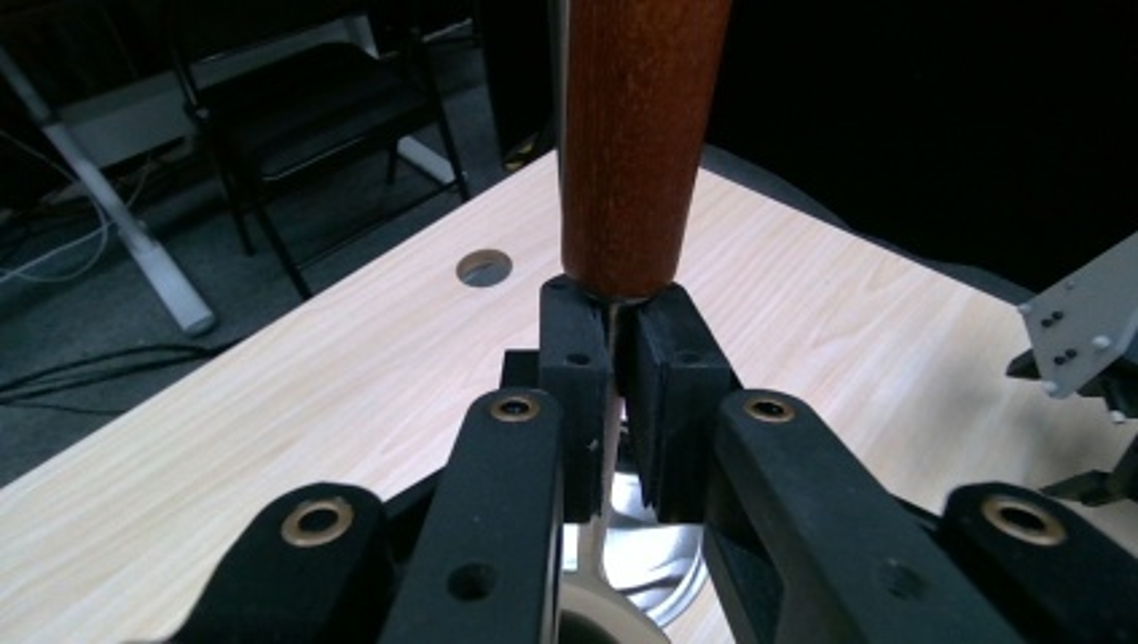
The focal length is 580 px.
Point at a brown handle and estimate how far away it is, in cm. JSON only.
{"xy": [642, 46], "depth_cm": 7.3}
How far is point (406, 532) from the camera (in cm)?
7.0
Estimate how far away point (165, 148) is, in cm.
172.2
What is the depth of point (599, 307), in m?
0.098
